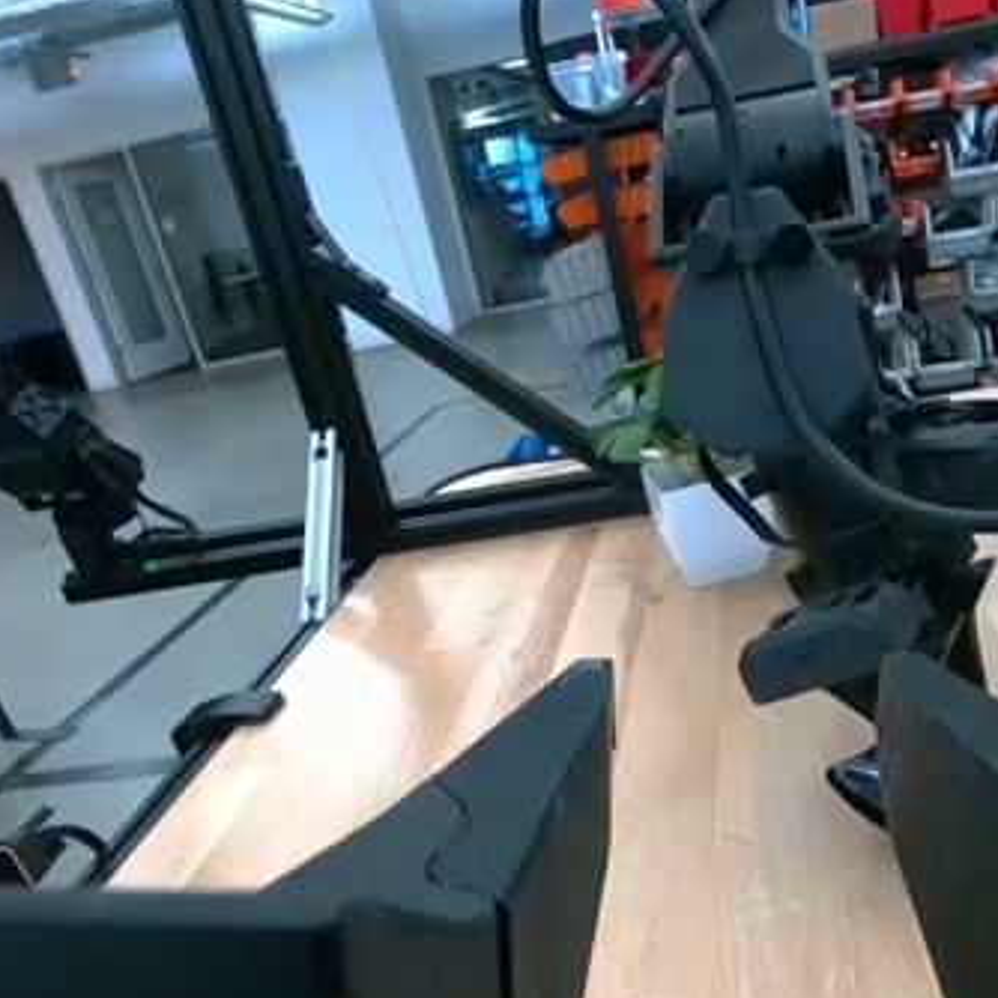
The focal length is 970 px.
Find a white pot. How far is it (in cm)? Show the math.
Location: (709, 539)
Opposite edges: (642, 480), (740, 577)
Apparent span = √((740 − 642)² + (577 − 480)²) = 138 px
Physical span ≈ 8.1 cm
Distance = focal length × physical span ÷ apparent span = 970 × 8.1 ÷ 138 = 56.9 cm
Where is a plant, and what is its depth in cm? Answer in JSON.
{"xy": [643, 437], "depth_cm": 55.7}
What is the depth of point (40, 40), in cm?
415.2
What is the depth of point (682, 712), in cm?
45.8
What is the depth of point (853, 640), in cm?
29.0
